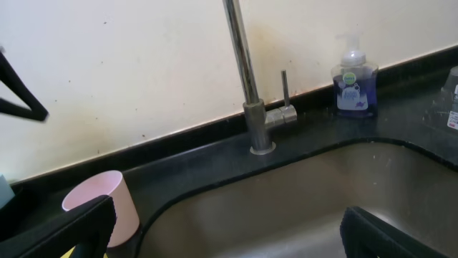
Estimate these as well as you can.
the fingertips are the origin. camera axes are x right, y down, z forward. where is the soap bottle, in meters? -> [0.236, -0.138, 0.337]
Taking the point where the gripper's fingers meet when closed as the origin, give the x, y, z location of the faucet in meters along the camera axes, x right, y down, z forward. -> [0.059, -0.047, 0.298]
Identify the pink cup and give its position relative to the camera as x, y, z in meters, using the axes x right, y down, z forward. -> [-0.173, 0.075, 0.337]
